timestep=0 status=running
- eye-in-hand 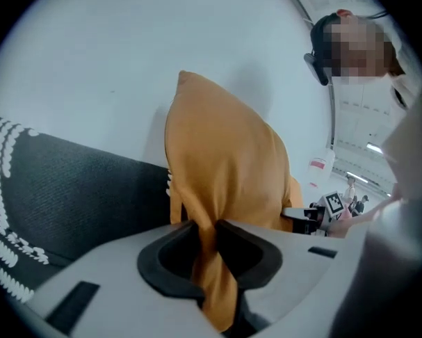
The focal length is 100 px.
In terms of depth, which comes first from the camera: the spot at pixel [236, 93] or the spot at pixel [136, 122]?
The spot at pixel [136, 122]
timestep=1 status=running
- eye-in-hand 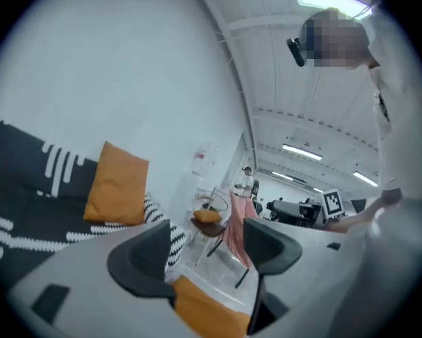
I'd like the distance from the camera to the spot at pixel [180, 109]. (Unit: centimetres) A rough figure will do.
100 cm
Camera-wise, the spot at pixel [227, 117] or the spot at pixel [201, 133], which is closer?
The spot at pixel [201, 133]
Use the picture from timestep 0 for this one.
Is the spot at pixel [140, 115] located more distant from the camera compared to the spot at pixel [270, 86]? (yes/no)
No
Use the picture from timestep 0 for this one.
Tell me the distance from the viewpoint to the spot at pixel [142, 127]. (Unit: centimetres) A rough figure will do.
17 cm
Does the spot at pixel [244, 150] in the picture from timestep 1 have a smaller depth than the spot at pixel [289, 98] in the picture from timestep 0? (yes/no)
No
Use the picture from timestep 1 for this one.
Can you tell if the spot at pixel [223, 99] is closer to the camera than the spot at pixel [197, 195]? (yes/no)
No
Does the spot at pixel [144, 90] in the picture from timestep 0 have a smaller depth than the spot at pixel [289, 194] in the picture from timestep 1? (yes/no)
Yes
